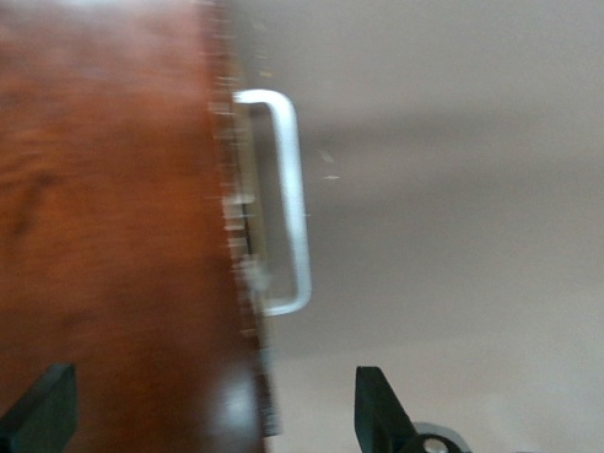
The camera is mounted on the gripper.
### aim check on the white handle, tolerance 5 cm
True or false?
False.

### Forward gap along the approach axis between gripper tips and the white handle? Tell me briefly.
Looks like 17.0 cm.

